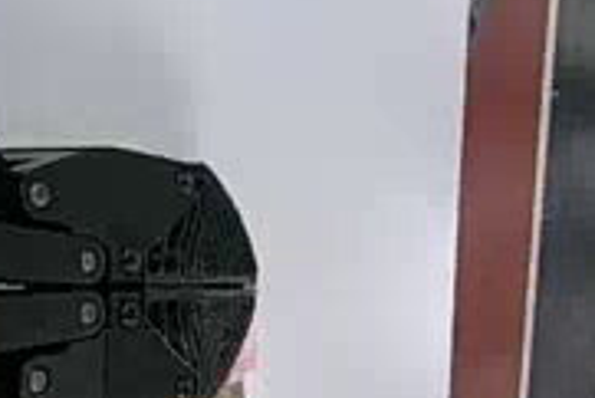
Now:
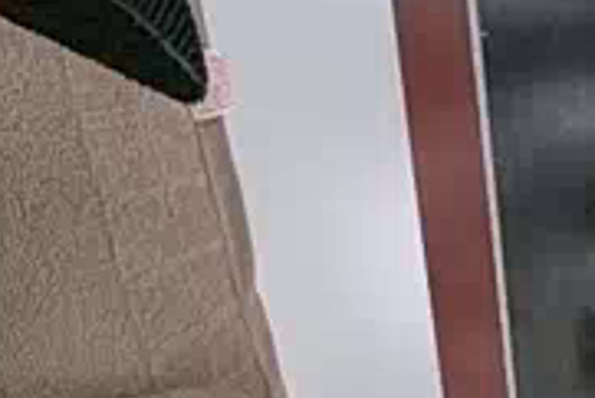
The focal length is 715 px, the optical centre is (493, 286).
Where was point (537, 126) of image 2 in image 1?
[592, 180]
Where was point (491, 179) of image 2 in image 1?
[536, 236]
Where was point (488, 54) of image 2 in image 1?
[555, 108]
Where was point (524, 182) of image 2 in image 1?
[569, 242]
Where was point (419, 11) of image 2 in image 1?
[494, 64]
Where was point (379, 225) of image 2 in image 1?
out of view
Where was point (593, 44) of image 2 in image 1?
out of view
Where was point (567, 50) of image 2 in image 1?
out of view
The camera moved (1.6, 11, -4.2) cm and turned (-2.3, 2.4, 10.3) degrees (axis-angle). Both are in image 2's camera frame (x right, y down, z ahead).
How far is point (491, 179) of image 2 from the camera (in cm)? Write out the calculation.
Match in image 1: (536, 236)
Lens distortion: small
Without the rotation = (536, 236) rotated by (2.3, -2.4, -10.3) degrees = (494, 203)
Disparity in y = 203 - 179 = 24 px
Pixels from centre = 203 - 286 = -83 px
Depth = (focal length * move down - pixels from centre * move ahead) / disparity = (715 * 11 - (-83) * (-4.2)) / 24 = (7865 - 348.6) / 24 = 7516.4 / 24 = 313.2 cm
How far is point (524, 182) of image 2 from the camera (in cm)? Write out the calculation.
Match in image 1: (569, 242)
Lens distortion: small
Without the rotation = (569, 242) rotated by (2.3, -2.4, -10.3) degrees = (528, 203)
Disparity in y = 203 - 182 = 21 px
Pixels from centre = 203 - 286 = -83 px
Depth = (focal length * move down - pixels from centre * move ahead) / disparity = (715 * 11 - (-83) * (-4.2)) / 21 = (7865 - 348.6) / 21 = 7516.4 / 21 = 357.9 cm
